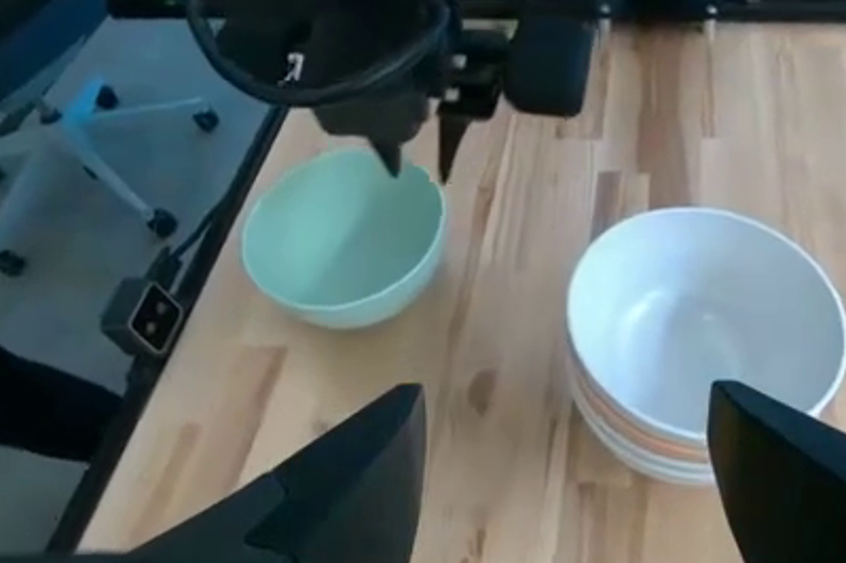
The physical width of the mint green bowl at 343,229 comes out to 14.5 cm.
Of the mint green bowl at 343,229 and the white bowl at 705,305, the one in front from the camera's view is the white bowl.
